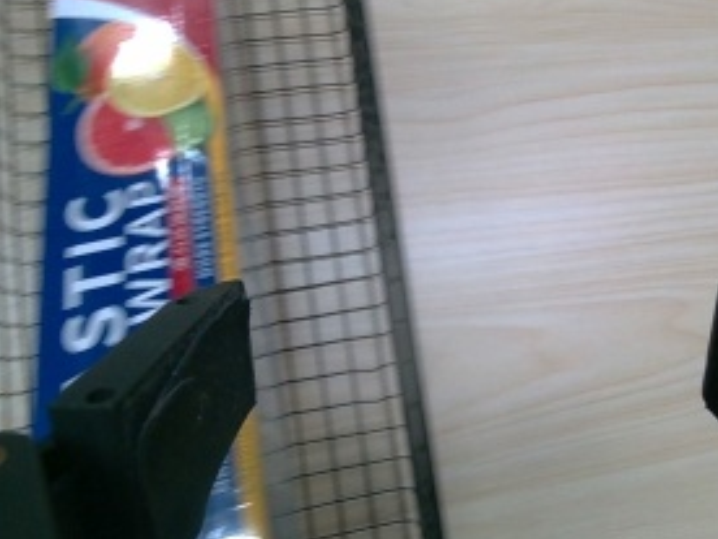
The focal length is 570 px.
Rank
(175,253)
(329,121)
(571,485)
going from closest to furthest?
(175,253) < (571,485) < (329,121)

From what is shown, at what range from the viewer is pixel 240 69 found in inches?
10.52

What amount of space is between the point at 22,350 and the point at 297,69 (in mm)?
167

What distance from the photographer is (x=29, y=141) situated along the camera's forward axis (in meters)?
0.259

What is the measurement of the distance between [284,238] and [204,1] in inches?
3.97

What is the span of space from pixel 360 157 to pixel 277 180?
39 mm

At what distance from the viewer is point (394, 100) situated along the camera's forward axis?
268 millimetres

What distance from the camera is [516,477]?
0.240 meters

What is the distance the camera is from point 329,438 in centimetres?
24.3

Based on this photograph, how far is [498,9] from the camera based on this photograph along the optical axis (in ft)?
0.913

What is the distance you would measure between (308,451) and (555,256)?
14.1cm

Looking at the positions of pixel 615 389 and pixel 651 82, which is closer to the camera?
pixel 615 389

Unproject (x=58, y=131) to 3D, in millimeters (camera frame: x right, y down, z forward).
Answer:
(-86, -40, 173)

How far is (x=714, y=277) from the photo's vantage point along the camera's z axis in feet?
0.842

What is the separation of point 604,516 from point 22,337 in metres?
0.257

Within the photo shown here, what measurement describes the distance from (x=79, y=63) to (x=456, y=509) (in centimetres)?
21.4

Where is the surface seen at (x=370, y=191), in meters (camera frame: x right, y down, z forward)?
(0.006, -0.036, 0.260)

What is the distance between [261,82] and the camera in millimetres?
267

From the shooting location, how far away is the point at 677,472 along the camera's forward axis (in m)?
0.240

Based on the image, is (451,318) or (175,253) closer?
(175,253)

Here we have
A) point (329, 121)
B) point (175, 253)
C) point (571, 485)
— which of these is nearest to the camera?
point (175, 253)

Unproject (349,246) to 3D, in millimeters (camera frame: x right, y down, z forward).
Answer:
(-3, -10, 256)

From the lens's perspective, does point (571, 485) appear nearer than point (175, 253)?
No
